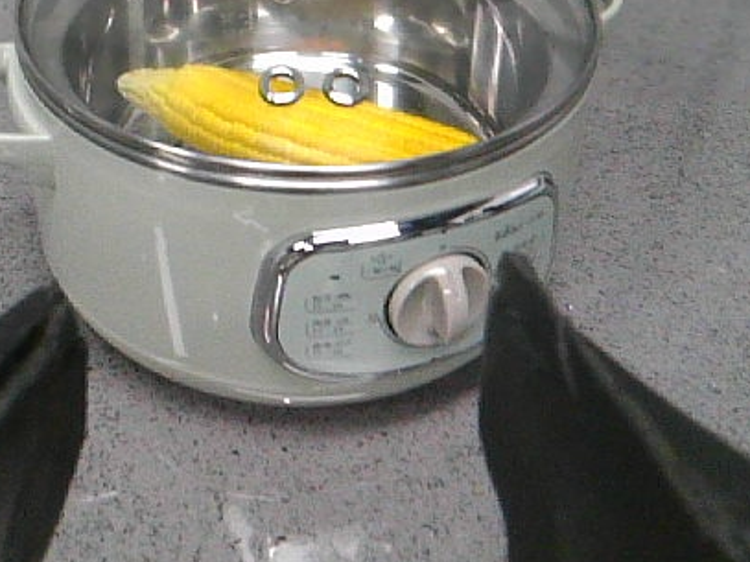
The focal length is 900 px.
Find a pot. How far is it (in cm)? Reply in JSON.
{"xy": [269, 282], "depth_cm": 30.5}
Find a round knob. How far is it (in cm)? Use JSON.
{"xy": [437, 304], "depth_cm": 31.5}
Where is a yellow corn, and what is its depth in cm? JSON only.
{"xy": [212, 107], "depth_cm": 40.0}
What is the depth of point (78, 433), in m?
0.107
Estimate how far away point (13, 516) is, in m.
0.090
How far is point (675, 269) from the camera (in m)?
0.449
